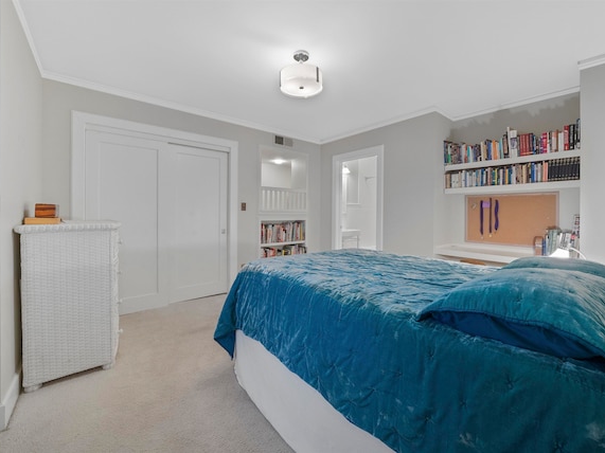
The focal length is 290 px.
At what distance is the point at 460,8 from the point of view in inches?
71.4

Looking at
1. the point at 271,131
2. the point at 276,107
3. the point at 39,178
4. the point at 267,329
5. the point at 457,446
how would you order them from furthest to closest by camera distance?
the point at 271,131
the point at 276,107
the point at 39,178
the point at 267,329
the point at 457,446

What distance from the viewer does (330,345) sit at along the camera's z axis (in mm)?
1159

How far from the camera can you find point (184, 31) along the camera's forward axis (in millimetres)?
2128

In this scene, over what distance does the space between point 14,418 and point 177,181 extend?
254cm

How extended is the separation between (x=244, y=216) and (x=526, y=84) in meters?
3.59

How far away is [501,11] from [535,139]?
5.38ft

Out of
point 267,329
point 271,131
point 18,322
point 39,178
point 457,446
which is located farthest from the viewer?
point 271,131

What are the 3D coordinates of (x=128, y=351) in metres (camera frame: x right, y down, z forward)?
(-1.42, 1.03, 2.41)

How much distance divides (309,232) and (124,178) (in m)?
2.75

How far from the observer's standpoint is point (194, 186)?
12.3 feet

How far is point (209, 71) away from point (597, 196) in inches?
139

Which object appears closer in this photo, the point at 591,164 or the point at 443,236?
the point at 591,164

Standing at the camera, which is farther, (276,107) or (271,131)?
(271,131)

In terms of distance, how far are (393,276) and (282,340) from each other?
2.20 ft

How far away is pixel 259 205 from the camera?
168 inches

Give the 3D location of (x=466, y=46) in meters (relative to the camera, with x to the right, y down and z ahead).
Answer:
(1.29, -1.41, 2.18)

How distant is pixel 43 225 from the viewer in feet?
6.16

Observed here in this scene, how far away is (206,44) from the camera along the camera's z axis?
228 centimetres

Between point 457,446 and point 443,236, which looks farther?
point 443,236

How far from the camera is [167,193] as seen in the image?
11.5 feet

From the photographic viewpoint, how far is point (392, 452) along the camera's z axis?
3.08ft

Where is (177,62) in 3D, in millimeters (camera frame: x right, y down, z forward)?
(-1093, -1440, 2569)
